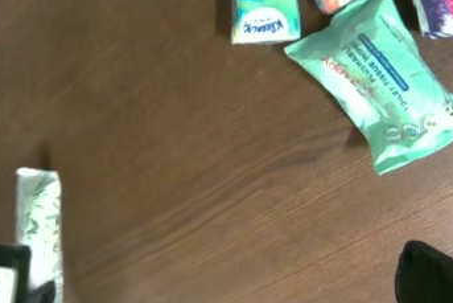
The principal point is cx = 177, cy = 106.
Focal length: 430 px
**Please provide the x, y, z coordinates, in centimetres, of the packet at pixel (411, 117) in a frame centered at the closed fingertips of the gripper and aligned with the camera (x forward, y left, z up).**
(19.5, -15.9, 2.8)

